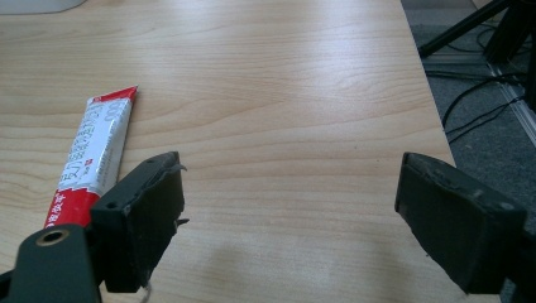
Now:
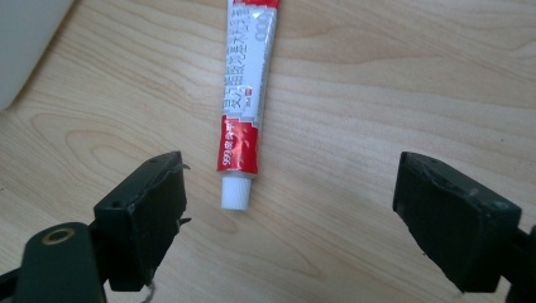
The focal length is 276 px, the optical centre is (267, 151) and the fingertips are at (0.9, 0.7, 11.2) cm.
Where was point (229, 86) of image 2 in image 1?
[69, 162]
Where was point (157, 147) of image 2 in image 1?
out of view
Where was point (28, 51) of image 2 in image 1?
out of view
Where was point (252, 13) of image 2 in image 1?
[105, 104]
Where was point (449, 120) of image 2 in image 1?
[303, 144]
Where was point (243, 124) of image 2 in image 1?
[76, 191]
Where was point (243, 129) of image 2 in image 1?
[74, 197]
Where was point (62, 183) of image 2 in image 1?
out of view
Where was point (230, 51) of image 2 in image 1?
[77, 135]
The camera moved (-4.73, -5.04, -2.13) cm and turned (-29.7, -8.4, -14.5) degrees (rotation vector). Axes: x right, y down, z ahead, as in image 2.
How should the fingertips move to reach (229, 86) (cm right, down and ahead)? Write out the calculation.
Same point in image 1: (69, 162)
Lens distortion: small
Without the rotation = (69, 162) rotated by (29.7, 8.4, 14.5) degrees = (121, -37)
Shift in y = -37 − 86 = -123 px
Pixels from centre = -37 − 151 = -188 px
Depth = (focal length × move down − pixels from centre × move ahead) ÷ shift = (276 × (-5.04) − (-188) × (-2.13)) ÷ (-123) = (-1391.04 − 400.44) ÷ (-123) = -1791.48 ÷ (-123) = 14.6 cm
Right of the camera = (x − centre x) × depth ÷ focal length = (229 − 267) × 14.6 ÷ 276 = -2.0 cm
Down from the camera = (y − centre y) × depth ÷ focal length = (86 − 151) × 14.6 ÷ 276 = -3.4 cm
From the fingertips = (right, down, depth) − fingertips = (-2.0, -3.4, 14.6) − (0.9, 0.7, 11.2) = (-2.9, -4.1, 3.4) cm
Between the fingers? no
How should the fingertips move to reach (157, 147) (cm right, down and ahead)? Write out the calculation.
Same point in image 1: out of view, so can't triangulate
Estimated depth ≈ 16.2 cm
Right of the camera = (x − centre x) × depth ÷ focal length = (157 − 267) × 16.2 ÷ 276 = -6.5 cm
Down from the camera = (y − centre y) × depth ÷ focal length = (147 − 151) × 16.2 ÷ 276 = -0.2 cm
From the fingertips = (right, down, depth) − fingertips = (-6.5, -0.2, 16.2) − (0.9, 0.7, 11.2) = (-7.4, -0.9, 5.0) cm
Between the fingers? no
